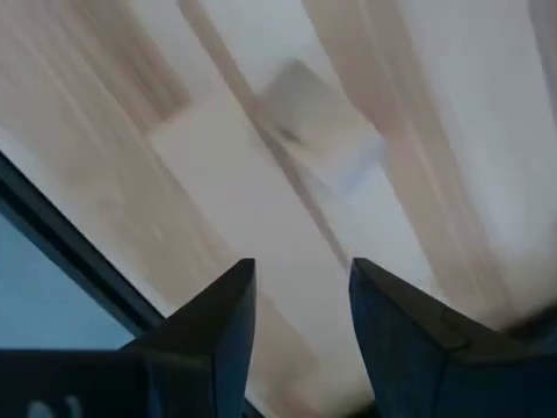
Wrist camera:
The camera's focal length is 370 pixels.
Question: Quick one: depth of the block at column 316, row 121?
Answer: The depth is 18 centimeters.

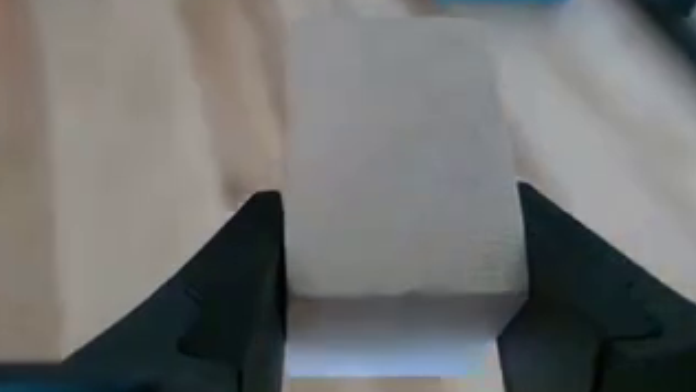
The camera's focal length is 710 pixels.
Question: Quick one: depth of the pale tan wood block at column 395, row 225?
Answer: The depth is 9 centimeters.

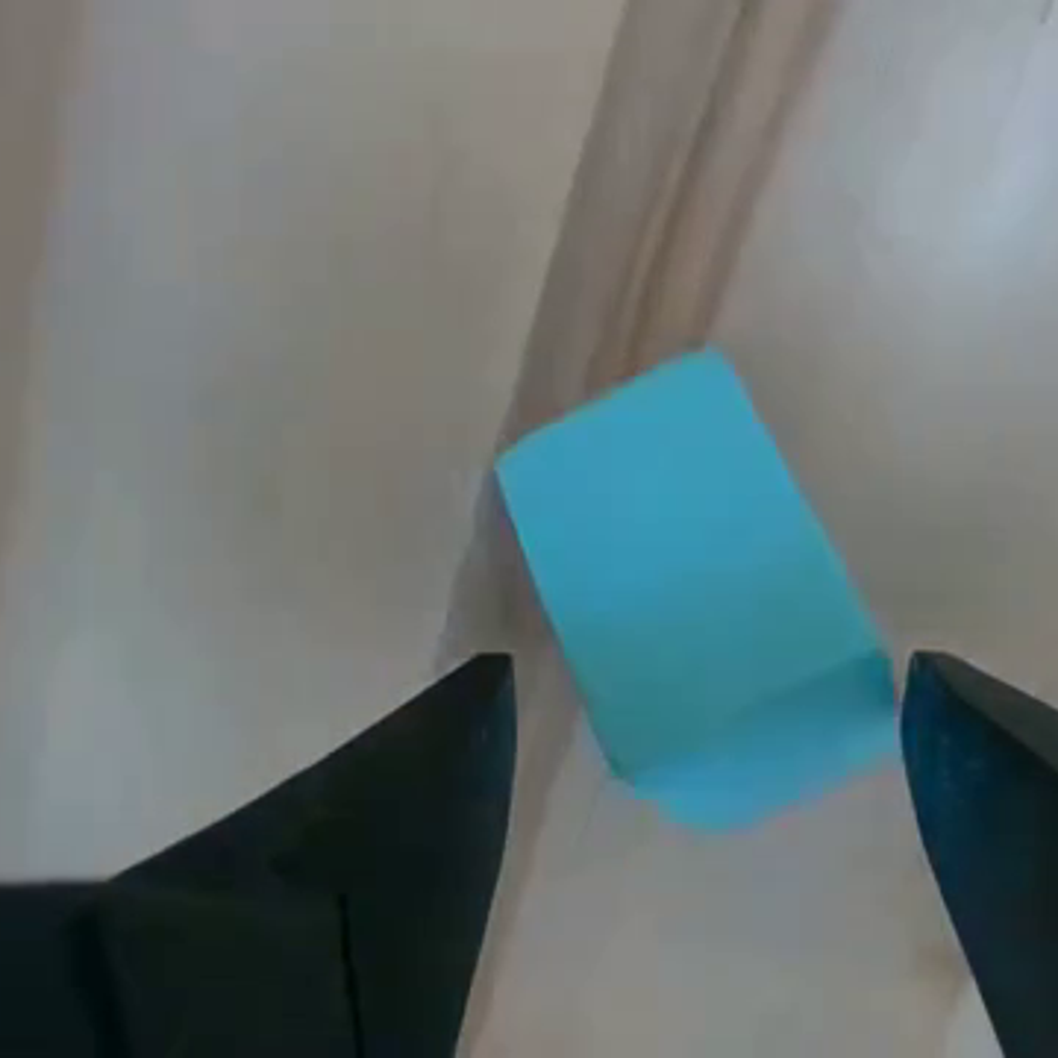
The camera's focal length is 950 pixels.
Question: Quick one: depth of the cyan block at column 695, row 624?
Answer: The depth is 10 centimeters.

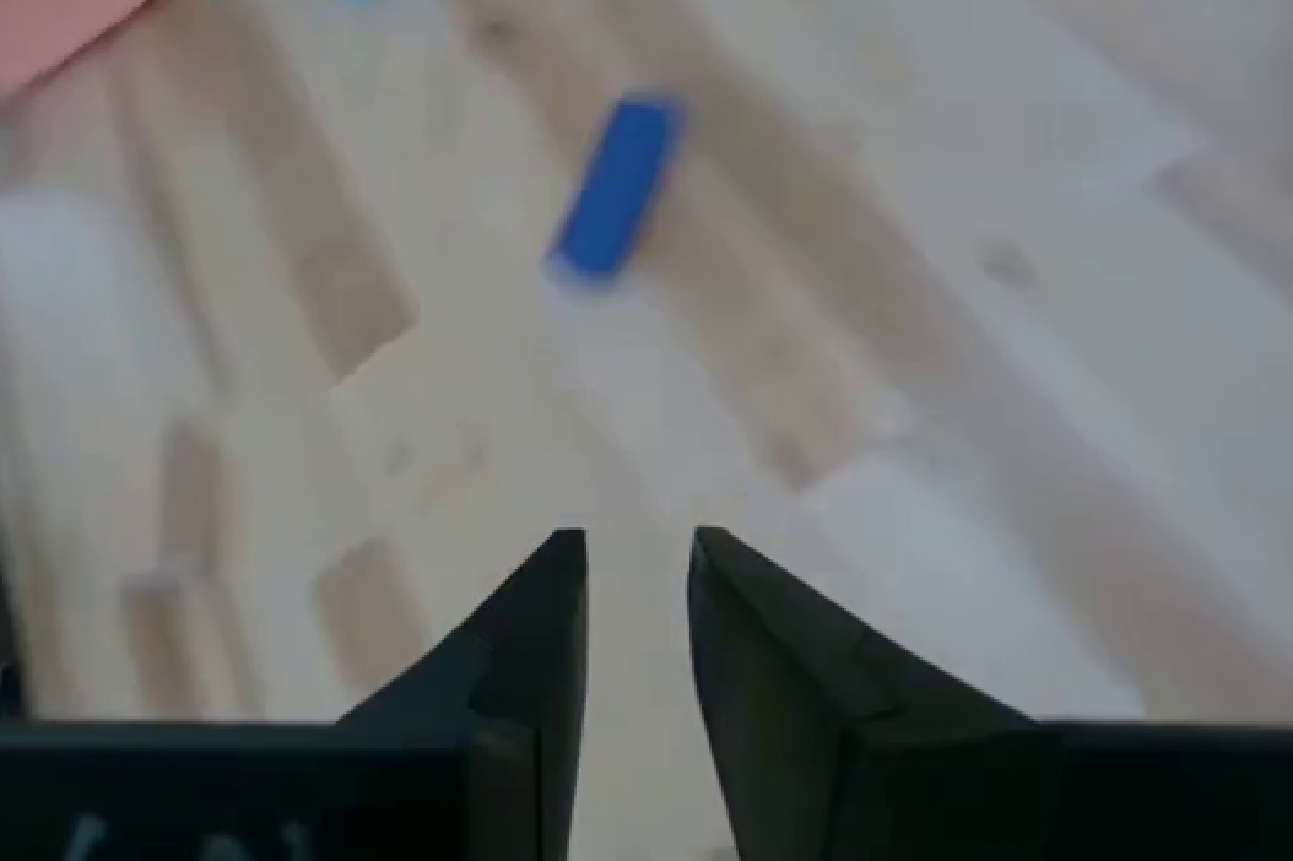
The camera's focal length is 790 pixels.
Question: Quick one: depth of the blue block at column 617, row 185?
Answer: The depth is 31 centimeters.

